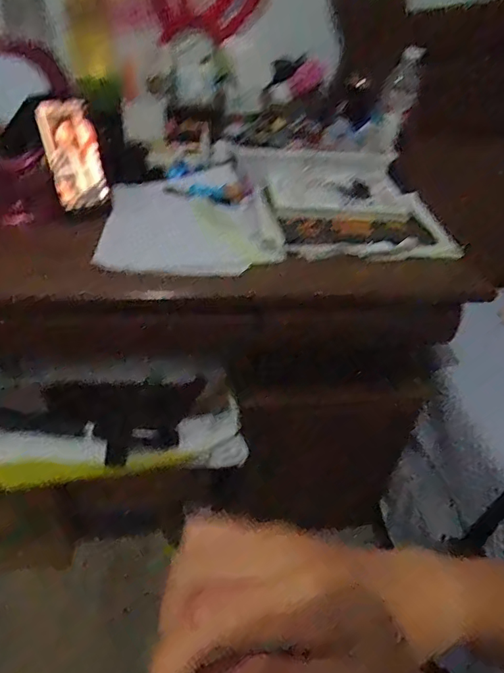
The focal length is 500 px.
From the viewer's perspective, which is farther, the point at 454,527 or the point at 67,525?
the point at 67,525

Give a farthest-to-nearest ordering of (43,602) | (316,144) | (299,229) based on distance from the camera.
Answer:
1. (43,602)
2. (316,144)
3. (299,229)

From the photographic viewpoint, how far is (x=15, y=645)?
0.93m

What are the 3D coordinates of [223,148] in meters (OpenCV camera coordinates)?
(-0.051, -0.333, 0.883)

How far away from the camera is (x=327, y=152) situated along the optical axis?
0.84m

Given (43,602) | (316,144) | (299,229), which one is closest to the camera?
(299,229)

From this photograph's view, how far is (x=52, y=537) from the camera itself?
3.238 ft

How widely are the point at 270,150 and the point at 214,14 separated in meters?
0.27

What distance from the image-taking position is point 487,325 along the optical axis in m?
0.90

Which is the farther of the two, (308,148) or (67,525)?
(67,525)

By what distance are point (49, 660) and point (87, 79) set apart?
1.07 meters

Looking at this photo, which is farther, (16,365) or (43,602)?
(43,602)

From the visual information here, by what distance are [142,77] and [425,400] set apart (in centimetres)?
75.3

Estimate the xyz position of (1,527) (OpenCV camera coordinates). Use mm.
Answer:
(-478, 365, 952)

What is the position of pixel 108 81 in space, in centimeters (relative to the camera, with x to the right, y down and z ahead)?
(-25.5, -45.4, 88.8)

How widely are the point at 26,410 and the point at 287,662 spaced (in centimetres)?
72.1

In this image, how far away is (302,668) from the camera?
0.21 meters

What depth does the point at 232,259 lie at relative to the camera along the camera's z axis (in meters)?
0.74

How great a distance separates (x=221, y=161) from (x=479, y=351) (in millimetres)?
582

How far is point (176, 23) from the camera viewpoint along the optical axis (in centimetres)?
89.5

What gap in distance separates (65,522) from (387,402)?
26.67 inches

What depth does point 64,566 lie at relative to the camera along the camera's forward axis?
98.5 centimetres

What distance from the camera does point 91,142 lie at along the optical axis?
738mm
